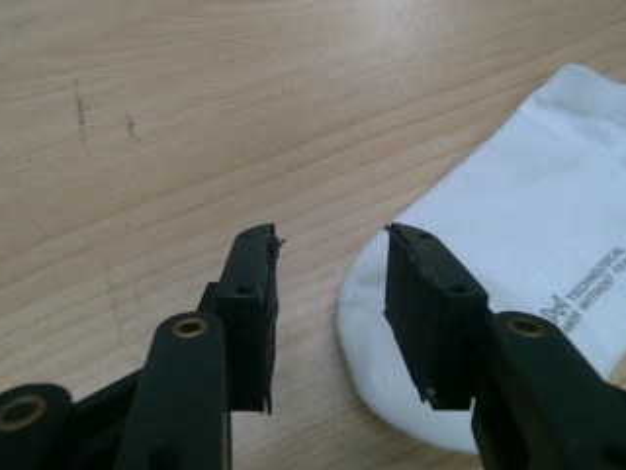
quick q: the spot at [441, 216] under 0.1m from the cam? (yes/no)
Answer: No.
Can you tell how far the spot at [452, 51] is from the camera?
Answer: It's 0.204m away.
If you measured straight from the spot at [90, 388] to the spot at [263, 416] with a ruler, what would you get?
Answer: Close to 0.058m.
So how far is the spot at [14, 65] from the spot at [540, 235]?
Answer: That's roughly 0.250m.
Tell me how far into the scene the spot at [540, 235] sits, measured from the camera.
Answer: It's 0.161m away.
Guess how far the spot at [14, 65] is from the lens.
Answer: Around 0.201m.
